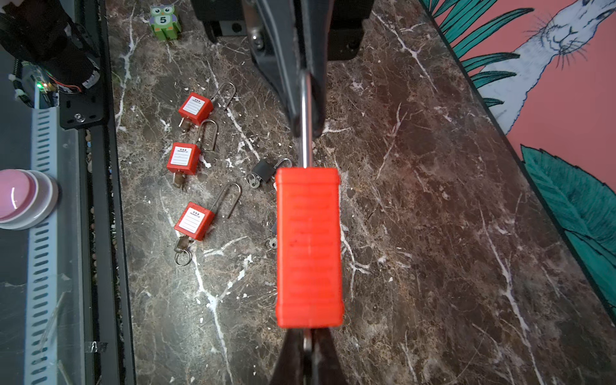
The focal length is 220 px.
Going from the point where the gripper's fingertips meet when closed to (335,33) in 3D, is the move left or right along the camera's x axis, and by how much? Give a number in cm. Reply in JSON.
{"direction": "right", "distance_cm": 2.0}

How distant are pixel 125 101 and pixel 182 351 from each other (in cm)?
41.7

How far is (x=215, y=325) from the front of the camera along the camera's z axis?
31.3 cm

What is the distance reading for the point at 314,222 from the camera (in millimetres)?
69

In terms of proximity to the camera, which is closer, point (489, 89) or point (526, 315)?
point (526, 315)

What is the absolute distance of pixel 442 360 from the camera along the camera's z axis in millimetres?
318

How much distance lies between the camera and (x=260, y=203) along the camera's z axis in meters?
0.367

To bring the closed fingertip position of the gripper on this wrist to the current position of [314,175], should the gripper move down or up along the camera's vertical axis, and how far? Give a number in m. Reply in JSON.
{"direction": "up", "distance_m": 0.057}

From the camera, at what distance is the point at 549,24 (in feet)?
1.192

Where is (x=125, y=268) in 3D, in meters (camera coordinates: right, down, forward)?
(-0.270, 0.099, 0.326)

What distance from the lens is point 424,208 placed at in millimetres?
383

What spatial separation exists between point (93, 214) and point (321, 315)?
0.447 meters

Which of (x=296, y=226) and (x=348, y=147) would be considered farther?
(x=348, y=147)

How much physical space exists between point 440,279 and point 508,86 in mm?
397

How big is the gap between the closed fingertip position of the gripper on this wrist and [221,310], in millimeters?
275

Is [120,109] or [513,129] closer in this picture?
[120,109]

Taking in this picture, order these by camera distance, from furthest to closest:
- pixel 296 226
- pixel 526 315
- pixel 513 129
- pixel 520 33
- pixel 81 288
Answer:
1. pixel 513 129
2. pixel 520 33
3. pixel 526 315
4. pixel 81 288
5. pixel 296 226

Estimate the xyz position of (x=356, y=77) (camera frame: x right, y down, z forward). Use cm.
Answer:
(10.8, -23.7, 45.6)

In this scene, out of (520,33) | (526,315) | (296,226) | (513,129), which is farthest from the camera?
(513,129)

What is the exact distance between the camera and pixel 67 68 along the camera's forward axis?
0.356 m

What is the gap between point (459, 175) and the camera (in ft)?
1.333

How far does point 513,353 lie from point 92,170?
722 mm

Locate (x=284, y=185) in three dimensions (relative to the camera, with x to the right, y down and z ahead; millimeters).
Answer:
(-7, -4, 71)

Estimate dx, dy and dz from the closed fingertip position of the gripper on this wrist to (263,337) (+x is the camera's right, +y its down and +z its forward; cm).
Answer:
(-5.9, 13.7, 21.8)

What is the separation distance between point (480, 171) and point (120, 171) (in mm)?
645

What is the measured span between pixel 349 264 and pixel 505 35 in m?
0.513

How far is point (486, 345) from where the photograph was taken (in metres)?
0.328
